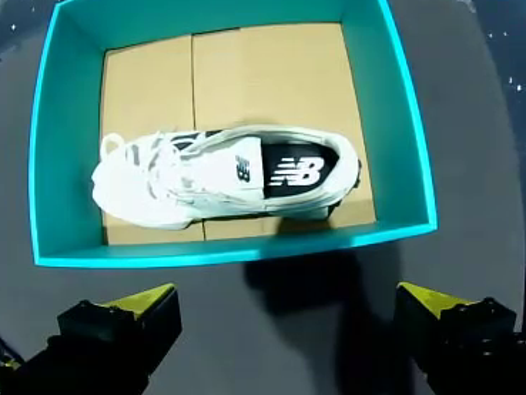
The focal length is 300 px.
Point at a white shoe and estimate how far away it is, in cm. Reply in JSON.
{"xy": [231, 174], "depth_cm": 25.7}
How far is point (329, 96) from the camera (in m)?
0.377
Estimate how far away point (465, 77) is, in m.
0.403
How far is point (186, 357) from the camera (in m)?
0.335
